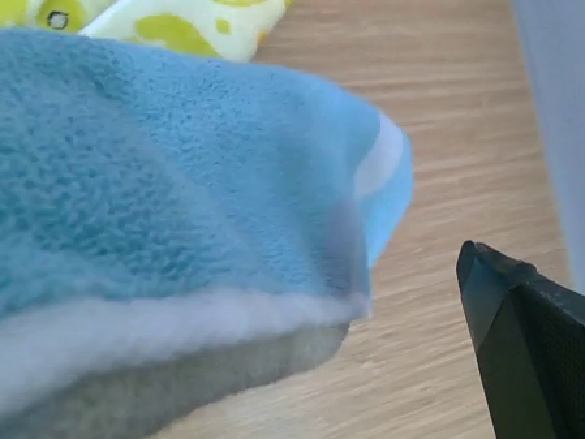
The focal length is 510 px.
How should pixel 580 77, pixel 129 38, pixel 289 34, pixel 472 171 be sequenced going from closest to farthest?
pixel 129 38, pixel 289 34, pixel 472 171, pixel 580 77

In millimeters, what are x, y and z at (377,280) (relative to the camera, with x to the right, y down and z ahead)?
(54, 38, 322)

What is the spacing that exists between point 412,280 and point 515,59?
0.644 ft

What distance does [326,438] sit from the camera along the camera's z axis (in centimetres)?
30.5

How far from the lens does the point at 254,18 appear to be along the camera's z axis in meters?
0.290

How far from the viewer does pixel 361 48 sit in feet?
1.085

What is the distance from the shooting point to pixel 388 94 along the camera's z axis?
1.102ft

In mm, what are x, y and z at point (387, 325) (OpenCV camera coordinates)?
(60, 66, 323)

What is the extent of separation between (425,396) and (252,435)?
115mm

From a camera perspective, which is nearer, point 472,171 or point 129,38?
point 129,38

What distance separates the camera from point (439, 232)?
342 mm

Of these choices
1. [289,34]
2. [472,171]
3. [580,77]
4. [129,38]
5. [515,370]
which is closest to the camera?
[515,370]

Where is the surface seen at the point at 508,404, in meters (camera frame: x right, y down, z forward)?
(0.047, 0.040, 0.111)

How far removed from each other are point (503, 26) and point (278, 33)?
0.624 ft

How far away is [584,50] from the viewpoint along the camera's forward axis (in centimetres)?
37.2

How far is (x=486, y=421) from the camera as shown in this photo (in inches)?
13.65

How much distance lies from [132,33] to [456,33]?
0.755ft

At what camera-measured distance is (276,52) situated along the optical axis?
30.8 centimetres

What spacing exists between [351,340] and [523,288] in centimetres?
21.9

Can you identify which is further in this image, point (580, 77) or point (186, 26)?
point (580, 77)

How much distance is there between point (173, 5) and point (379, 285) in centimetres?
20.4

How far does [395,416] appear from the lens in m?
0.322
